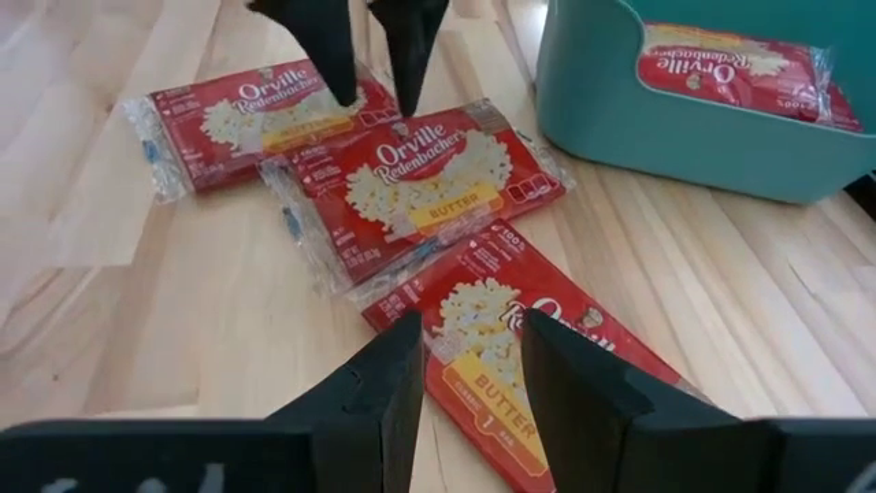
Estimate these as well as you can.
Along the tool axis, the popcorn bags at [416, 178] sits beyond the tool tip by 18.9 cm.
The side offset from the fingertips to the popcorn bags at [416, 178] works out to 2.4 cm left.
